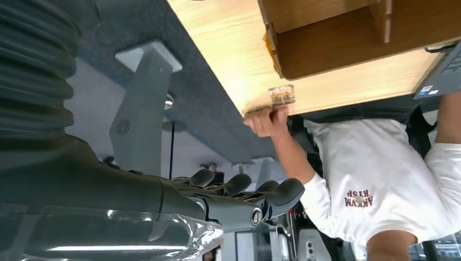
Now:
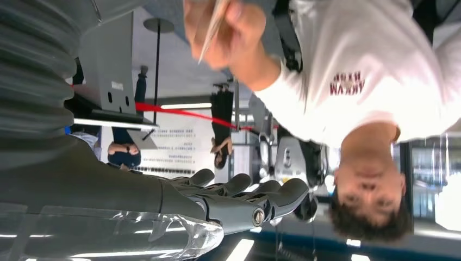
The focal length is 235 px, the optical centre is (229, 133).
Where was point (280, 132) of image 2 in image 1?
[297, 223]
